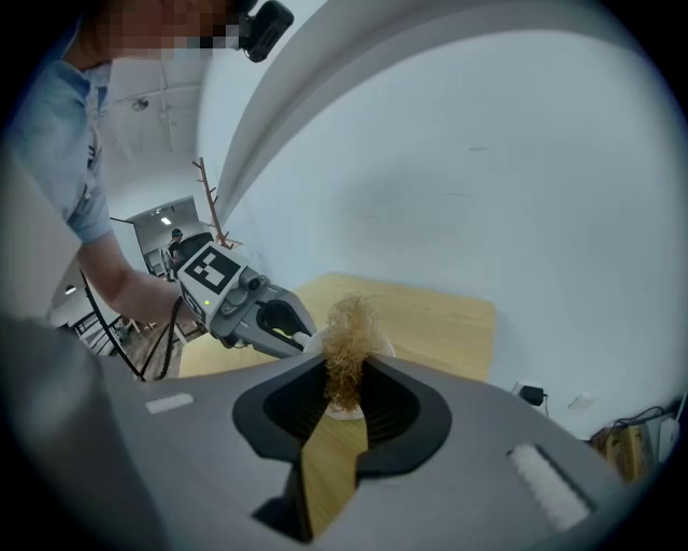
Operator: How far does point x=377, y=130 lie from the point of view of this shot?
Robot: About 32.2 cm.
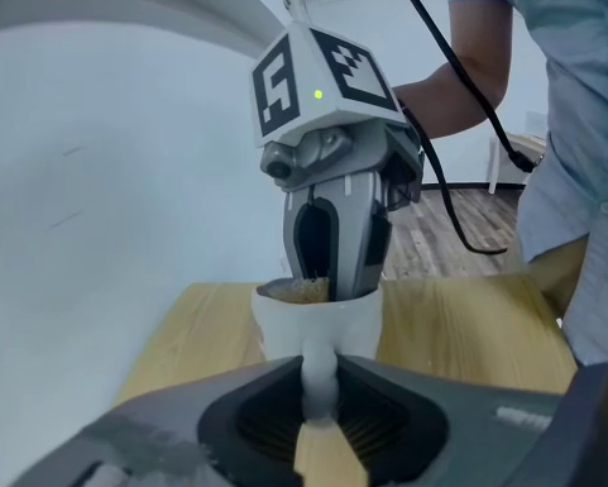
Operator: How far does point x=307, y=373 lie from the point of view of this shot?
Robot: About 8.2 cm.
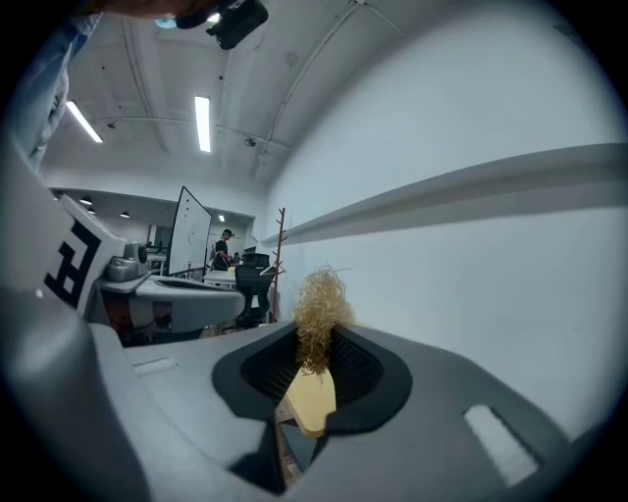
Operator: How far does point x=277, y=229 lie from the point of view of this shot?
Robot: About 219.9 cm.
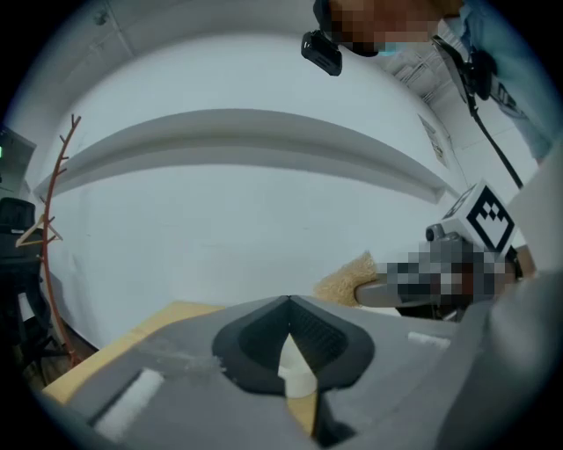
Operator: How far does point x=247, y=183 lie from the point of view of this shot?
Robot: About 50.6 cm.
